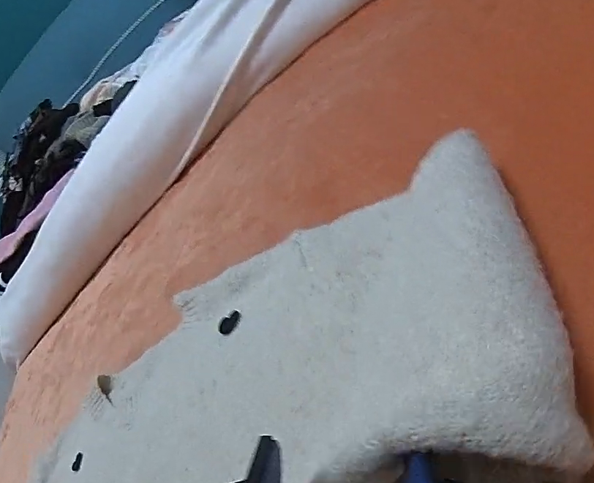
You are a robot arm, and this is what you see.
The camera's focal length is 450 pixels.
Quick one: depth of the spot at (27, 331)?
~84.1 cm
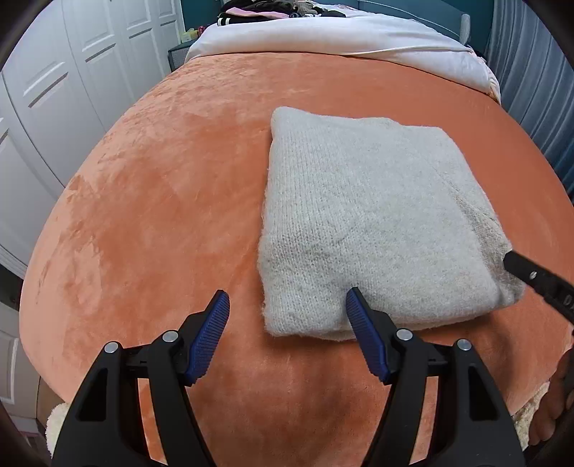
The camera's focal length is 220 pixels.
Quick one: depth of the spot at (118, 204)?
~23.0 cm
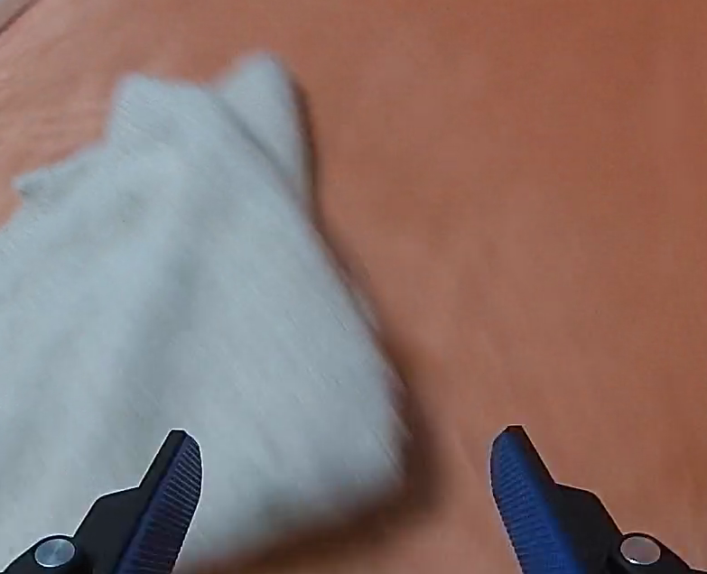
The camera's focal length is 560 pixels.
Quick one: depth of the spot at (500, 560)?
~13.9 cm
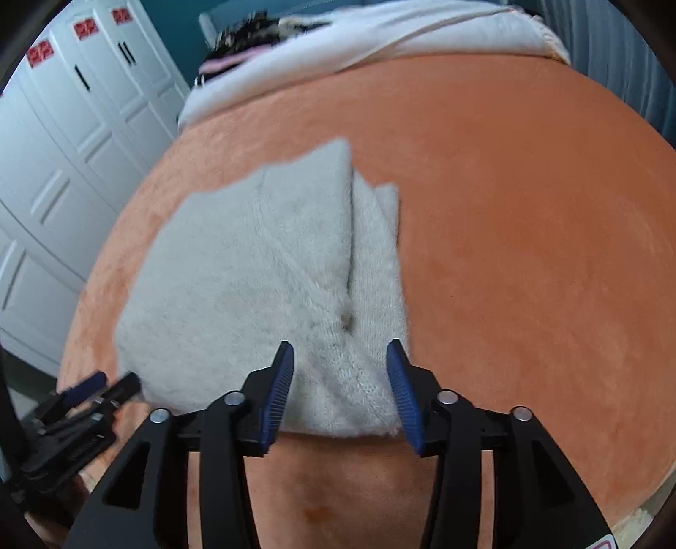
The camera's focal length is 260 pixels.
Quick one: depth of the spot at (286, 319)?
~14.2 cm
